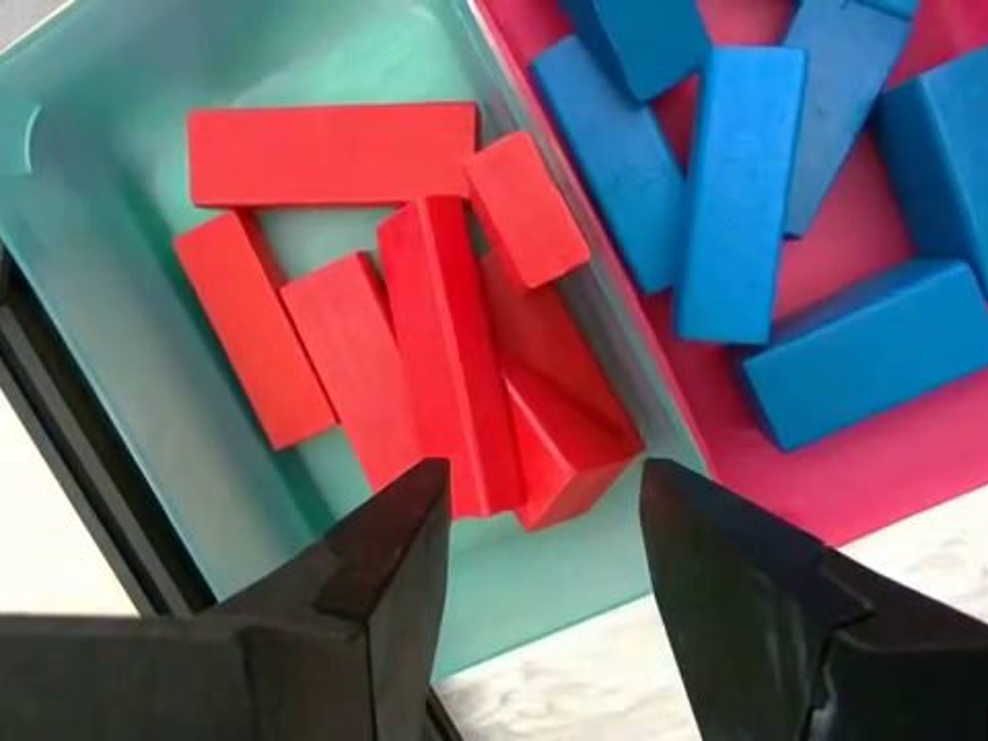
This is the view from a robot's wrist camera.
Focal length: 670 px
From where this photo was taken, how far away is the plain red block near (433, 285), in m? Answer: 0.18 m
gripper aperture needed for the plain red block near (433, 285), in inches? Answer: 1 in
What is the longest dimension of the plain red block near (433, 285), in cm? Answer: 9 cm
